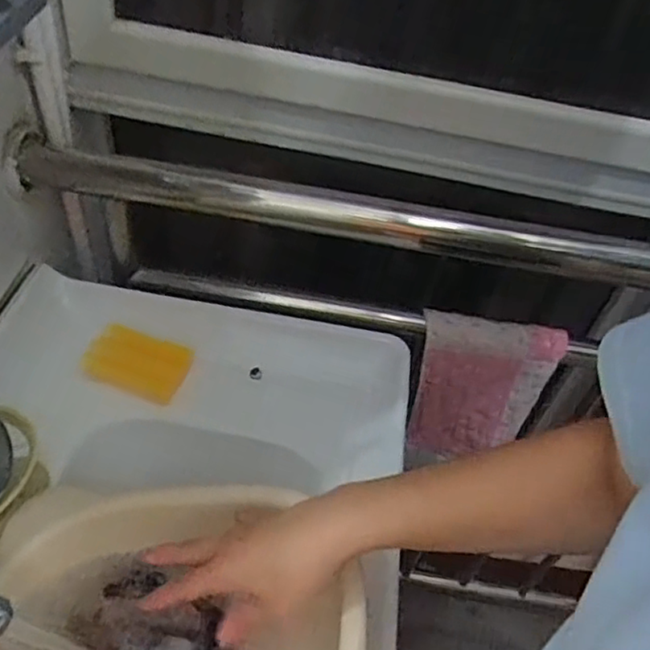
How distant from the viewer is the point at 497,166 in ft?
2.342

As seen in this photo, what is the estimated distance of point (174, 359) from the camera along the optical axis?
72.5 cm

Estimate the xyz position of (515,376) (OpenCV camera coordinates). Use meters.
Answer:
(0.240, 0.065, 0.800)

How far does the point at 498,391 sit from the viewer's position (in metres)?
0.825

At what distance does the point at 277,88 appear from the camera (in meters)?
0.678

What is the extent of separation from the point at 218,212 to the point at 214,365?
17.4 cm

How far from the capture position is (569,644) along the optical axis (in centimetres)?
30.6

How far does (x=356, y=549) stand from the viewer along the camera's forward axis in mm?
426

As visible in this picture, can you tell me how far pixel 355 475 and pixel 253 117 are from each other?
1.364 ft

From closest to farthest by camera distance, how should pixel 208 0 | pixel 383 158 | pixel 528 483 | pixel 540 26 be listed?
pixel 528 483 < pixel 540 26 < pixel 383 158 < pixel 208 0

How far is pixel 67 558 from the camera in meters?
0.579

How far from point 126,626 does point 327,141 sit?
535 mm

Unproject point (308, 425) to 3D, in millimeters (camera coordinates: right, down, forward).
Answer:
(-19, 114, 716)

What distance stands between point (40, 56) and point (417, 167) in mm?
422

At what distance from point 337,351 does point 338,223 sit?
156mm

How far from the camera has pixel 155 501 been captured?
0.571 metres

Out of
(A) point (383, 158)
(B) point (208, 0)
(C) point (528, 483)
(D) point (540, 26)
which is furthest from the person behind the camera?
(B) point (208, 0)

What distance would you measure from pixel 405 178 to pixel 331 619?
48.1 cm

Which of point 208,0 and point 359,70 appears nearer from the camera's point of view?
point 359,70

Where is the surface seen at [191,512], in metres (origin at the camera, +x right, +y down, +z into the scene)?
(-0.118, 0.167, 0.565)

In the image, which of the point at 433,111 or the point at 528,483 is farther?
the point at 433,111

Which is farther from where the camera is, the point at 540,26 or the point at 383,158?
the point at 383,158

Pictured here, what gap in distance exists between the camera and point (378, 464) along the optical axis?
0.691 metres
